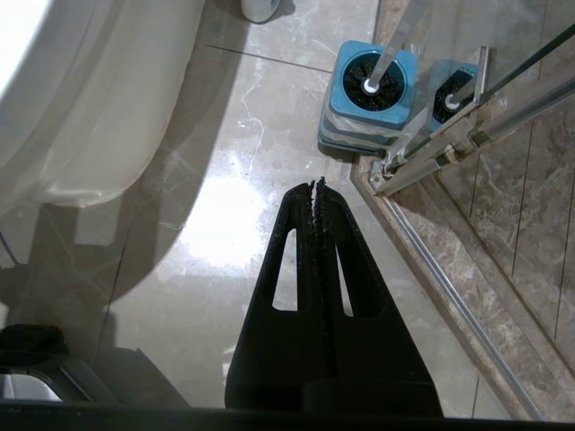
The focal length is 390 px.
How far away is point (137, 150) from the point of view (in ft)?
1.875

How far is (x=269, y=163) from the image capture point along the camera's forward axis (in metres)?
0.647

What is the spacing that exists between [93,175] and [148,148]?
10.2 centimetres

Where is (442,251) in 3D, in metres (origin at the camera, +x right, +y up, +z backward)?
(0.238, -0.056, -0.599)

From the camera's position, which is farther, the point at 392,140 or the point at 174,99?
the point at 174,99

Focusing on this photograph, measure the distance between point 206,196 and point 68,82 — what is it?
342 mm

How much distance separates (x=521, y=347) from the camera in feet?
1.964

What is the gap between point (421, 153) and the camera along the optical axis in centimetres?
42.6

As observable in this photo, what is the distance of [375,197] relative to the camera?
615 millimetres

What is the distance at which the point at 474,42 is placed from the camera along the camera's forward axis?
1.117ft

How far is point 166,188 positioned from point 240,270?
7.16 inches

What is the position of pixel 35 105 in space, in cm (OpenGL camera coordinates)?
(-17.9, 7.8, -26.4)

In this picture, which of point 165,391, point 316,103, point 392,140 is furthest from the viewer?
point 316,103

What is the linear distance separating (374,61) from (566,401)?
581 mm

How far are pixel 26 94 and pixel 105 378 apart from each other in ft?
1.603

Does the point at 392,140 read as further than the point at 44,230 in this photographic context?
No

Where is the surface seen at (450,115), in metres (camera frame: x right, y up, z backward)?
(0.154, 0.095, -0.370)

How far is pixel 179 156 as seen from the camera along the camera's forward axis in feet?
2.083

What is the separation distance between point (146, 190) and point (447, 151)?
46.0 cm

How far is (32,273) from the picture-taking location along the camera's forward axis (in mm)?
604

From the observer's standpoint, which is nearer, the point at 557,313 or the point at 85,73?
the point at 85,73

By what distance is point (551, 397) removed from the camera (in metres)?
0.586

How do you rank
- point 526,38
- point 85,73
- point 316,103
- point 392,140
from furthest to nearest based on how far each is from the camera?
point 316,103 → point 392,140 → point 85,73 → point 526,38
